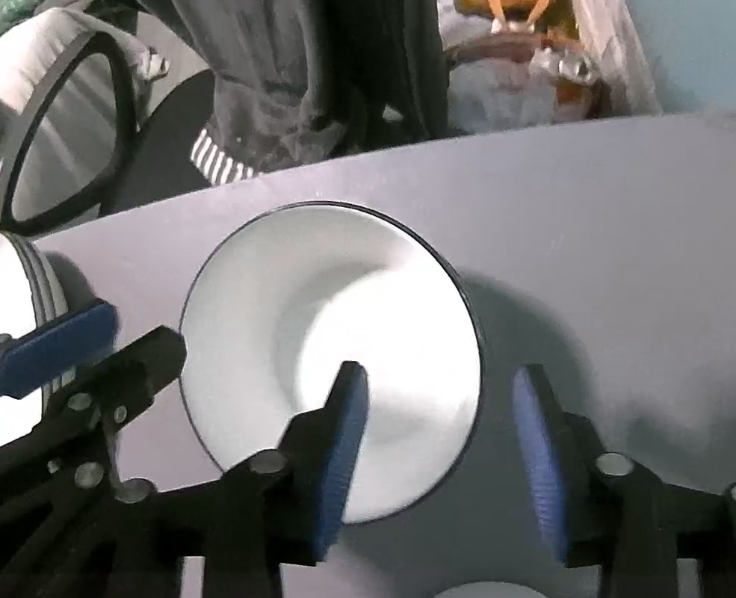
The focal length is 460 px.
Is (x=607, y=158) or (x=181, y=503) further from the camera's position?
(x=607, y=158)

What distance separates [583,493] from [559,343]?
0.396 feet

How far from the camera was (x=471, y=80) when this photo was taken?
1.915ft

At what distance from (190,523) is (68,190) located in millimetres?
1044

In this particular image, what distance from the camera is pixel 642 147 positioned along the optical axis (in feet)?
0.565

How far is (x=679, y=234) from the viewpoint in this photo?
16.7 cm

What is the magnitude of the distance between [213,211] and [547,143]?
0.177m

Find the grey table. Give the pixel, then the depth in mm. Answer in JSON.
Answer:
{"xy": [647, 242], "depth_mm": 172}

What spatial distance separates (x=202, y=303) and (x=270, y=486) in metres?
0.102

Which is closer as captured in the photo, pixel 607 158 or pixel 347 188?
pixel 607 158

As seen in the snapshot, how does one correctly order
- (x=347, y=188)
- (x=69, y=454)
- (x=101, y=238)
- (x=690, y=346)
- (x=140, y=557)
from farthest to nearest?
(x=101, y=238) → (x=347, y=188) → (x=690, y=346) → (x=69, y=454) → (x=140, y=557)

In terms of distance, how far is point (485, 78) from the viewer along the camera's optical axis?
0.576m

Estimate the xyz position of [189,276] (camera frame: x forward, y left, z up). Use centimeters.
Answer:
(24.9, 10.2, 1.1)

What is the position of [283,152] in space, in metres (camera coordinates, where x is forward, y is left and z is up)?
(0.446, 0.088, 0.145)

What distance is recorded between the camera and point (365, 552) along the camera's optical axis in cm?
21.4

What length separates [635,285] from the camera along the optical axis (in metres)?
0.174

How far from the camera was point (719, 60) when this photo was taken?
259mm

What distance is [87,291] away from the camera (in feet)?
0.906
